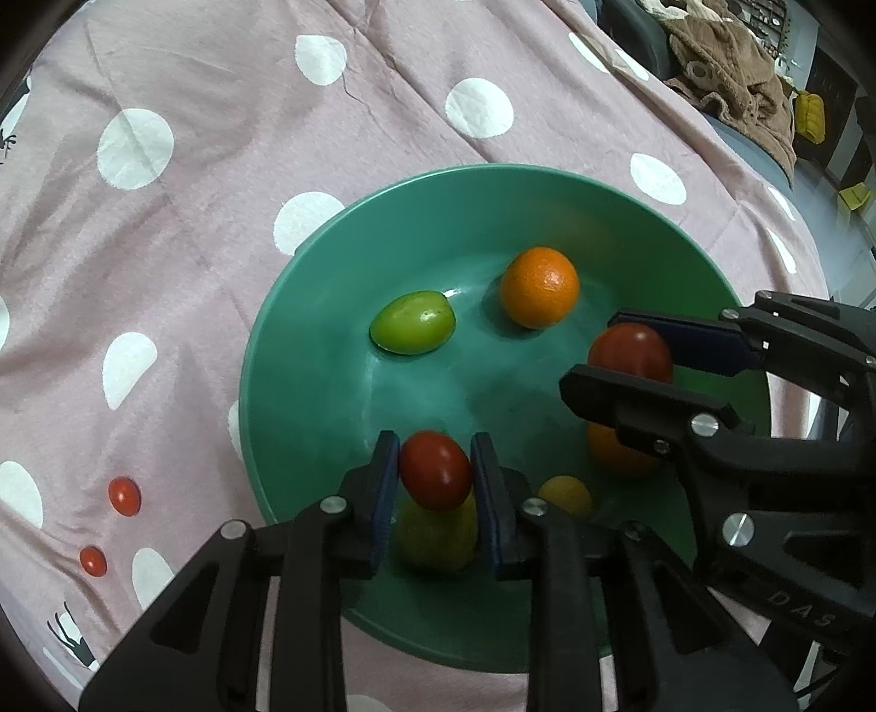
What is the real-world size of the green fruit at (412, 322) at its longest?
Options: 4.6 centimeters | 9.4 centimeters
4.6 centimeters
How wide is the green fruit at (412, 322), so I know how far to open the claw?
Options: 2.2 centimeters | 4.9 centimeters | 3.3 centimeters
3.3 centimeters
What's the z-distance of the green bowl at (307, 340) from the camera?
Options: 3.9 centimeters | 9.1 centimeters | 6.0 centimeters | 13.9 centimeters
13.9 centimeters
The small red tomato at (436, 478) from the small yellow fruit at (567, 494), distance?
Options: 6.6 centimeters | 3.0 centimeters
6.6 centimeters
